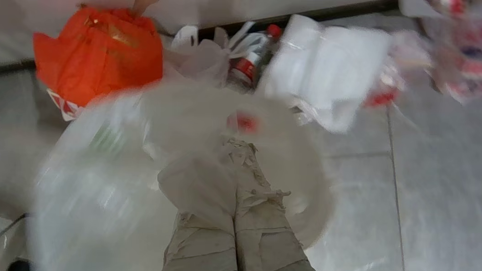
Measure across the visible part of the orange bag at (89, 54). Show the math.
Real span ≈ 24.4 cm
Opposite edges: (37, 73), (156, 31)
Span in the image = √((156 − 37)² + (73 − 31)²) = 126 px
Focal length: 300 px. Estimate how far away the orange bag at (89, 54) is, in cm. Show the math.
Depth = focal length × real span / span in the image = 300 × 24.4 / 126 = 58.1 cm
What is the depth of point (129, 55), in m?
0.566
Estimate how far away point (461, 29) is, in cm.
59.9
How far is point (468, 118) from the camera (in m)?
0.727
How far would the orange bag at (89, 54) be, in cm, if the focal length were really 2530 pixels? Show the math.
Depth = focal length × real span / span in the image = 2530 × 24.4 / 126 = 489.9 cm
